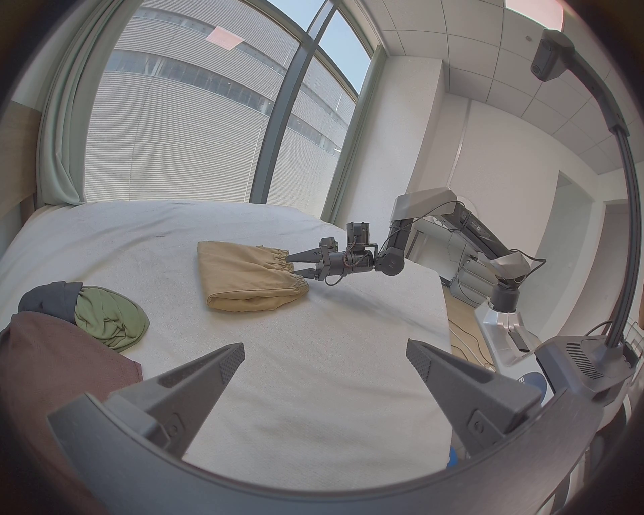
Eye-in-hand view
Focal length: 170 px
Which object lies further away from the lens, the surface at [248, 233] or the surface at [308, 368]? The surface at [248, 233], I'd say.
What distance separates the surface at [352, 322] from the camera (cm)? Roughly is fine. Maybe 38 cm.
what is distance of the surface at [275, 147] to the camera
Measure in cm. Roughly is fine. 128 cm.
Not the pixel distance, the real one: how far is the surface at [308, 368] from the surface at [352, 322] (cm)? Roughly is fine. The distance is about 16 cm.
Tell me the distance between the camera and the surface at [383, 300]. Measure in cm. Roughly is fine. It's roughly 51 cm from the lens.
Can you tell me whether the surface at [317, 271] or the surface at [210, 363] is closer to the camera? That's the surface at [210, 363].
